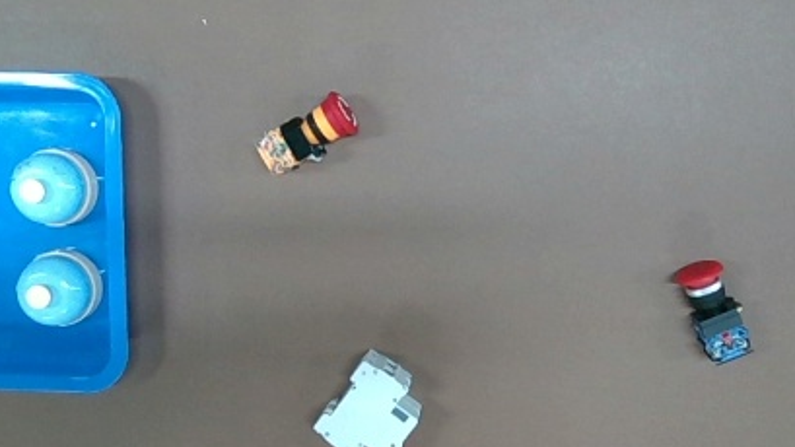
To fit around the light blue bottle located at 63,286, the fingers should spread 0.061 m.
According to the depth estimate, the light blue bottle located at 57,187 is 0.591 m from the camera.
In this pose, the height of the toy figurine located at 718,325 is 0.032 m.
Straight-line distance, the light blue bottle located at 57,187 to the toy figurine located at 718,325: 0.534 m.
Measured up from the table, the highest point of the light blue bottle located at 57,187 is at 0.049 m.
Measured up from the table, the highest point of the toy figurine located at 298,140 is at 0.032 m.
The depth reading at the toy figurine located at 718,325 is 0.596 m.
